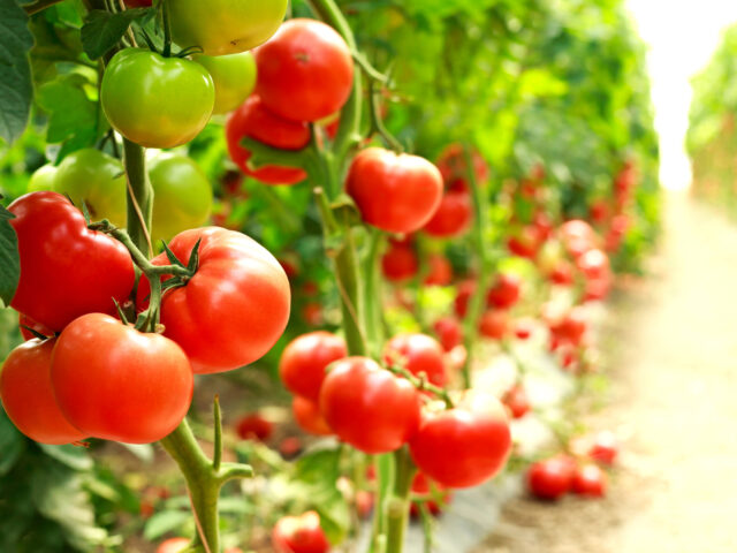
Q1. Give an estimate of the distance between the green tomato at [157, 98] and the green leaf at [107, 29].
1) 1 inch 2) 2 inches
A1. 2) 2 inches

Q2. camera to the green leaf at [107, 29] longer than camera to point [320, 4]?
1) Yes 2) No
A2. 2) No

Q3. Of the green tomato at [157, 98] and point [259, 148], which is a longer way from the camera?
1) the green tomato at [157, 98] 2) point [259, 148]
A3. 2) point [259, 148]

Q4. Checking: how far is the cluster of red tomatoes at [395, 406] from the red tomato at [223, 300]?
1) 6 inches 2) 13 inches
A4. 2) 13 inches

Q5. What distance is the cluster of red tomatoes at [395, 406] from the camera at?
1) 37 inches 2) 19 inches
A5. 1) 37 inches

